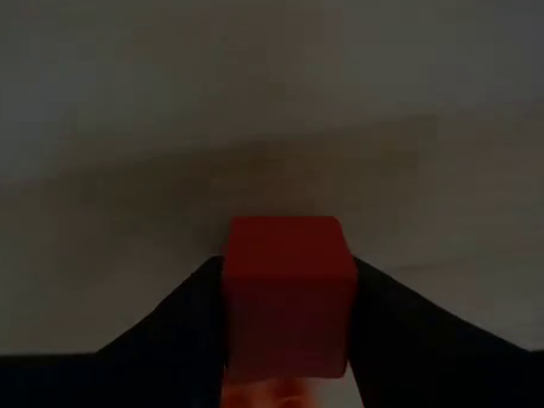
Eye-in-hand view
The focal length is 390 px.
The z-distance from the camera to the red block located at 289,295 is 88 millimetres.
As far as I can tell, the spot at 333,59 is 101 millimetres from the camera.
distance from the spot at 107,125 to the red block located at 289,295 is roughly 65 millimetres
In this image, the depth of the spot at 153,61 is roughly 96 millimetres.
